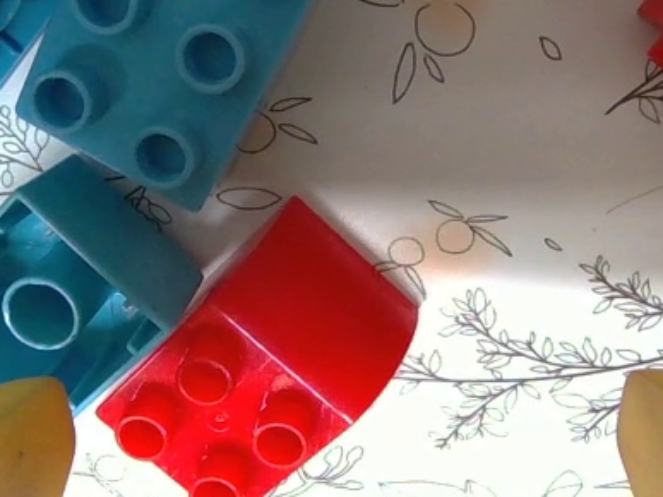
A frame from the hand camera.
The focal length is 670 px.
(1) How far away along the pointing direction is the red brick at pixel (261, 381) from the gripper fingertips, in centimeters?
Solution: 1.4 centimeters.
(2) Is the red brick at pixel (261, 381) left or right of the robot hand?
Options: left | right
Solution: left
